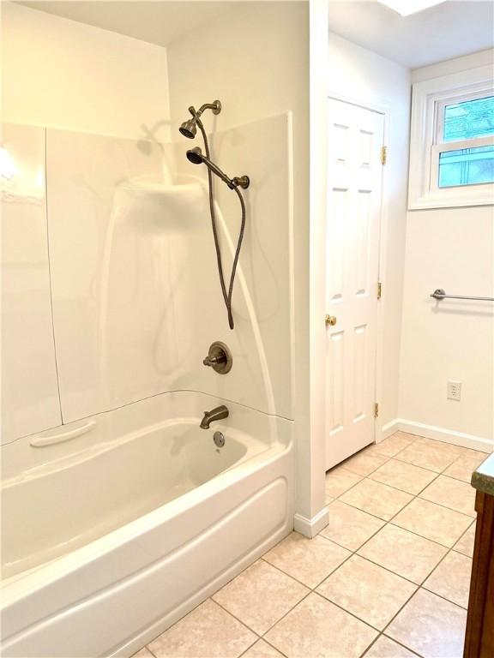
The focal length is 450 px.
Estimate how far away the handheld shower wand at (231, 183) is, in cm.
191.0
